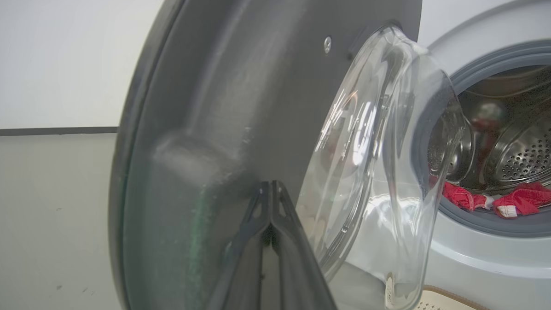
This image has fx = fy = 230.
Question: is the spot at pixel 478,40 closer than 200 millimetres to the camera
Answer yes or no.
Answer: no

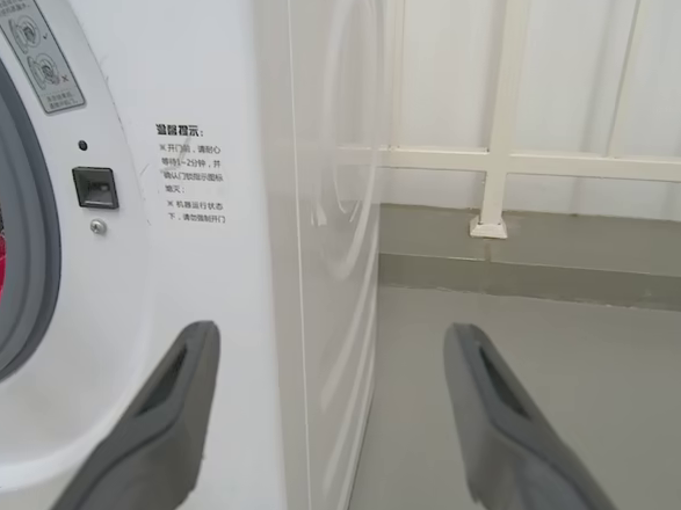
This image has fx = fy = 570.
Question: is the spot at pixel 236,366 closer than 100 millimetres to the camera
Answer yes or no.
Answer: no

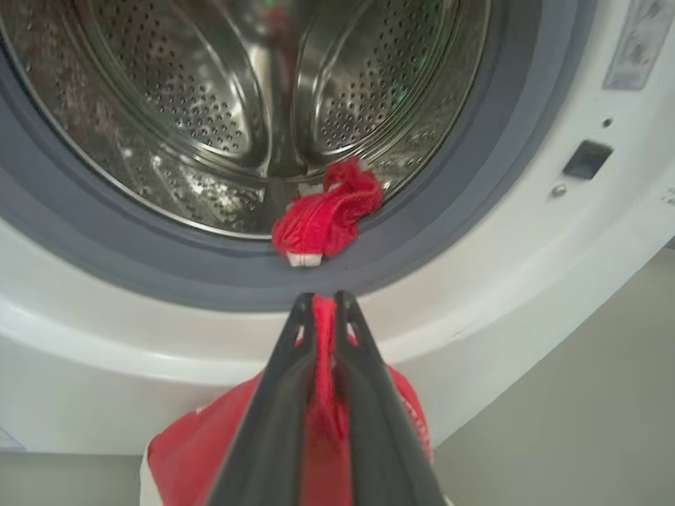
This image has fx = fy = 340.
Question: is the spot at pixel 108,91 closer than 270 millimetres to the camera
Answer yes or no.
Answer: no

